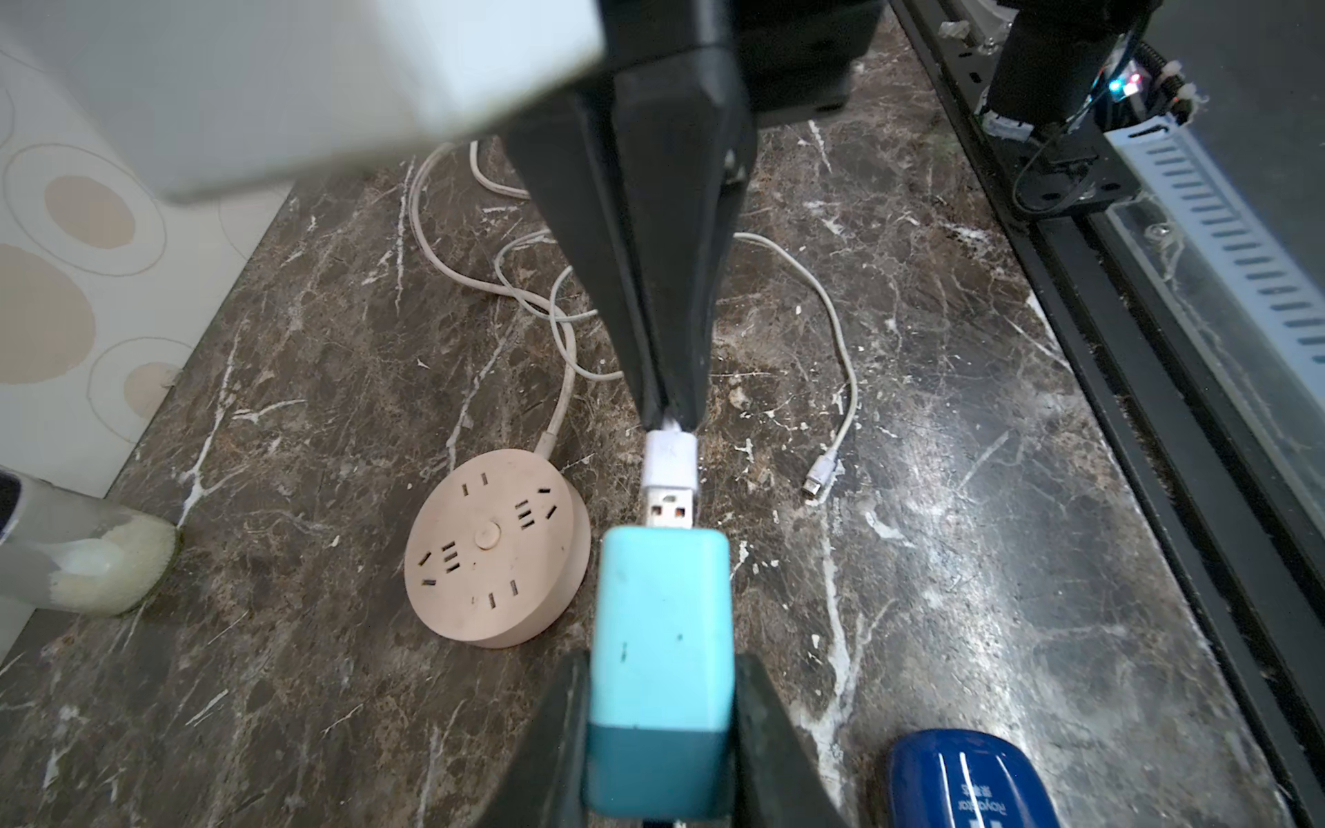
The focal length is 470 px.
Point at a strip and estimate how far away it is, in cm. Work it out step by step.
Pixel: (495, 557)
Opposite edges: (465, 461), (577, 592)
Apparent size = √((577 − 465)² + (592 − 461)²) = 172 px
True size ≈ 10.1 cm
Depth = focal length × true size / apparent size = 470 × 10.1 / 172 = 27.6 cm
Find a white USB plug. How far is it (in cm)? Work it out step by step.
Pixel: (671, 488)
Opposite edges: (642, 476), (697, 476)
Apparent size = 697 − 642 = 55 px
True size ≈ 1.5 cm
Depth = focal length × true size / apparent size = 470 × 1.5 / 55 = 12.8 cm
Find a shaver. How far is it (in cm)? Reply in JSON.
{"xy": [967, 781], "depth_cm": 17.1}
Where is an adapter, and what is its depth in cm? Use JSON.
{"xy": [664, 615], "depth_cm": 8.5}
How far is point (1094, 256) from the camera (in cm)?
29.7
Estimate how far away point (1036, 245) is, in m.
0.313
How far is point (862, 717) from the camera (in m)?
0.210
